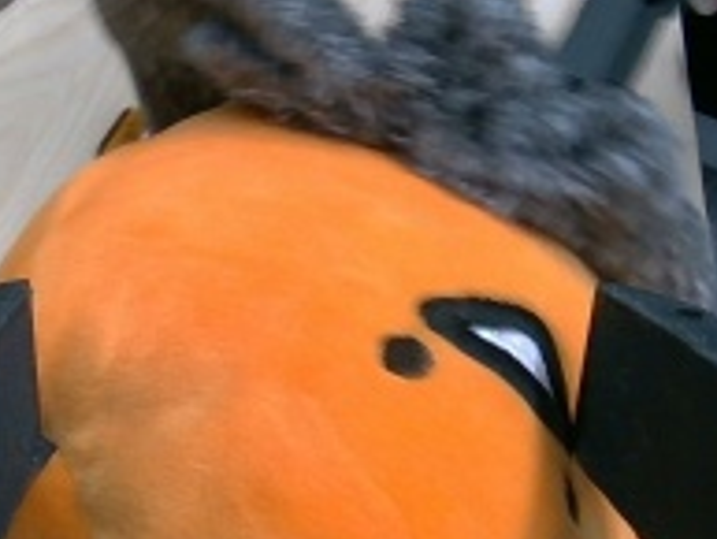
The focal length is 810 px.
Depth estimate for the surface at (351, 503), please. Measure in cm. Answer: The depth is 8.1 cm.
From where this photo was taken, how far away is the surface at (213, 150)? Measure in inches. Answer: It's roughly 4.6 in from the lens.
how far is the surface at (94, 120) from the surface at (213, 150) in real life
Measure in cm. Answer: 16.5 cm or so.
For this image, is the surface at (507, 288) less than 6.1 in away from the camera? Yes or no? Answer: Yes.
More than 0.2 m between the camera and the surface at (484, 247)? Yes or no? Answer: No.
